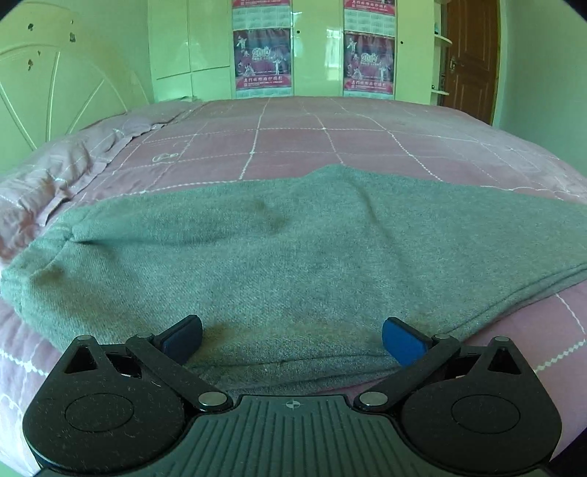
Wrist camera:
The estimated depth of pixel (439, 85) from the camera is 194.4 centimeters.
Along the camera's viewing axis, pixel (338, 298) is 16.5 centimeters out.
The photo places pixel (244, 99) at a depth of 114.4 centimeters.
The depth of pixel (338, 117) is 68.7 centimeters.
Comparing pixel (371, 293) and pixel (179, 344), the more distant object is pixel (371, 293).
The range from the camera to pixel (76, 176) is 41.5 centimeters.
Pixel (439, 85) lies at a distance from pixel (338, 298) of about 275.3 centimeters.
